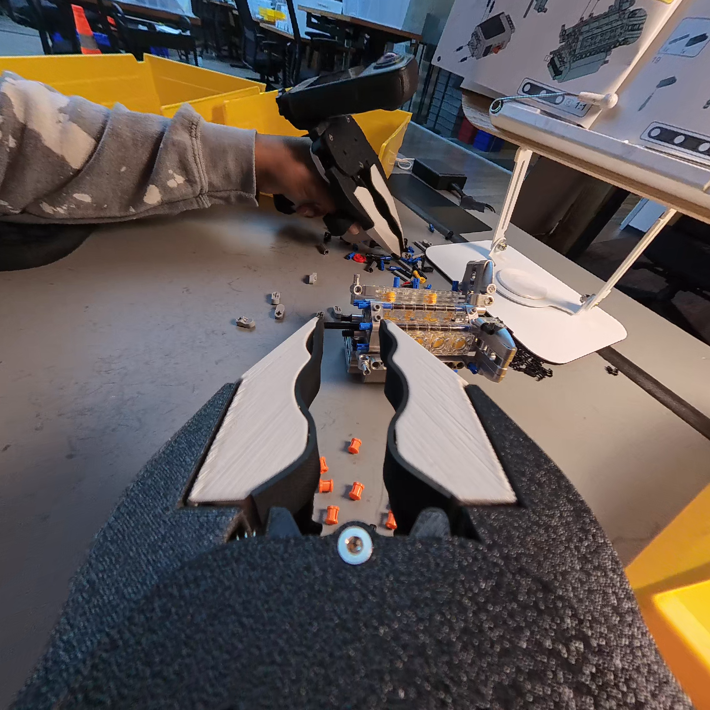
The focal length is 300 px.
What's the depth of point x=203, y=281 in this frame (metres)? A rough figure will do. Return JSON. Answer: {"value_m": 0.29}
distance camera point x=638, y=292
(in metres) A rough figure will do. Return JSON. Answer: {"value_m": 1.68}
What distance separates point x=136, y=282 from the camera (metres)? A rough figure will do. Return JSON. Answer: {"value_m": 0.28}
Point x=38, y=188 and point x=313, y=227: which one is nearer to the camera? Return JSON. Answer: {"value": "point x=38, y=188"}
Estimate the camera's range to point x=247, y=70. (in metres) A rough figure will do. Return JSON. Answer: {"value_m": 4.74}
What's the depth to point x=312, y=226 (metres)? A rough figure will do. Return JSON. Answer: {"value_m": 0.41}
